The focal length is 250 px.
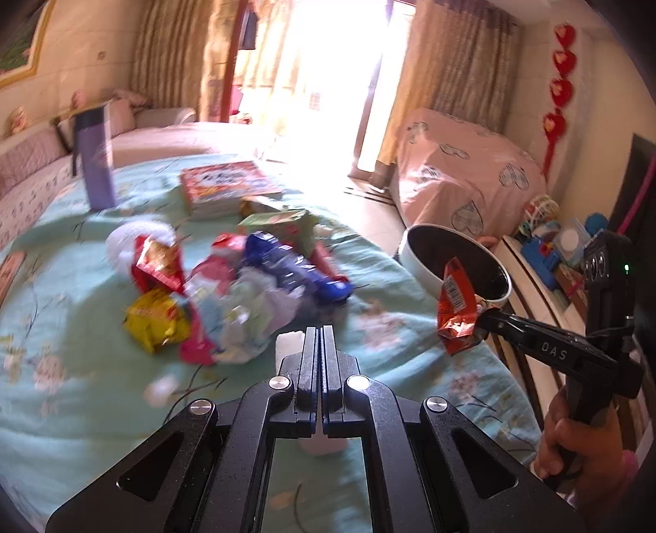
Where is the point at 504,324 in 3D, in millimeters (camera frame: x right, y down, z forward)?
(145, 43, 151)

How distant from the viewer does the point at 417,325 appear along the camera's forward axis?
253mm

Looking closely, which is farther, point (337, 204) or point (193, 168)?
point (337, 204)

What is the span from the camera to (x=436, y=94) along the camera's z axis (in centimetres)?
154.6

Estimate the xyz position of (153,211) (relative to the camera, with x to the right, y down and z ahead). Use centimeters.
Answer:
(-27.0, -9.7, 35.2)

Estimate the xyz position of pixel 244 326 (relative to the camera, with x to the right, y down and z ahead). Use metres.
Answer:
(-0.049, 0.040, 0.169)

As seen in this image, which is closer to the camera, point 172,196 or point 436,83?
point 172,196

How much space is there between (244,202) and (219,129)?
1632mm

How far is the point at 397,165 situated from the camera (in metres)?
1.876

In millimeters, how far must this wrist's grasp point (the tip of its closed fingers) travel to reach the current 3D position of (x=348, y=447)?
103

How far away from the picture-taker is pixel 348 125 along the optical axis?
3040mm

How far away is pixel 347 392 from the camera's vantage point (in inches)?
2.99

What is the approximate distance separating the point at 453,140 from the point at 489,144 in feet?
0.875

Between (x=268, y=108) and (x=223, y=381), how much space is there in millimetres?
3835

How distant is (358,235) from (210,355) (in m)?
0.268

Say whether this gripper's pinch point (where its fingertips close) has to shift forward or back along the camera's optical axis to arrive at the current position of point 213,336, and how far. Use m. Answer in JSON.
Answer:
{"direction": "forward", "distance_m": 0.044}

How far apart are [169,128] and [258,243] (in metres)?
2.054

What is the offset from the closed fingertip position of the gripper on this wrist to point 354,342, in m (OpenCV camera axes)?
(0.038, 0.036, 0.105)

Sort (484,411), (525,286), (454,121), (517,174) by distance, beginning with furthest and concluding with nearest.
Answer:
(454,121), (517,174), (525,286), (484,411)

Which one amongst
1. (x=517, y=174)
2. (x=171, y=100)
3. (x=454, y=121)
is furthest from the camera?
(x=171, y=100)

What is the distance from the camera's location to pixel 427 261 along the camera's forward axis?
0.463m

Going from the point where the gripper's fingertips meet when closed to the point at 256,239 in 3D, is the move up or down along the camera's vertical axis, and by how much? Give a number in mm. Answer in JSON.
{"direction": "up", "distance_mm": 61}

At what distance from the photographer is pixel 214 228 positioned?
0.344 metres

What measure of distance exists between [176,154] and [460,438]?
1.468m

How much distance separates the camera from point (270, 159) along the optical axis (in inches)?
92.61

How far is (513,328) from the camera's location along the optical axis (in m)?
0.138

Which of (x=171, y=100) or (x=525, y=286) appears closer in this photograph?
(x=525, y=286)
